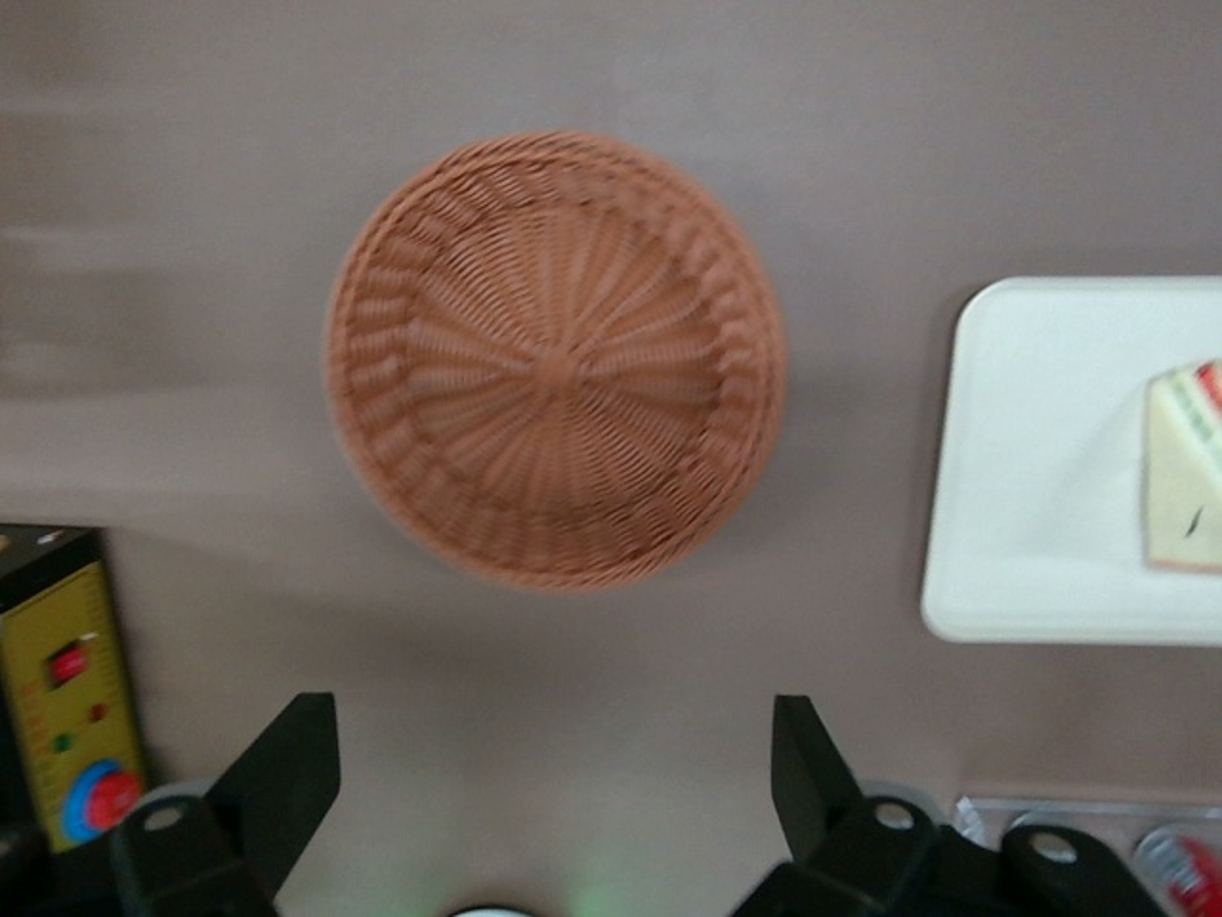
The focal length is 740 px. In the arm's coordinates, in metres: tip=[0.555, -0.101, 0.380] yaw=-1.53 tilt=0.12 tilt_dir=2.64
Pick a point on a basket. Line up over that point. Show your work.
Basket: at (558, 348)
Spot straight below the gripper: (627, 402)
Error right in the picture ≈ -0.047 m
Error up in the picture ≈ 0.038 m
Picture right, in the arm's axes = (cos(yaw), sin(yaw)) = (cos(-1.53), sin(-1.53)) = (0.041, -0.999)
Picture up, in the arm's axes = (-sin(yaw), cos(yaw)) = (0.999, 0.041)
Move = error right · picture right + error up · picture up = -0.047 · (0.041, -0.999) + 0.038 · (0.999, 0.041) = (0.036, 0.049) m
Target = tip + move = (0.555, -0.101) + (0.036, 0.049) = (0.591, -0.052) m
Distance to move = √(0.036² + 0.049²) = 0.061 m
Already lined up (within 0.02 m)? 0.061 ≥ 0.02, so no
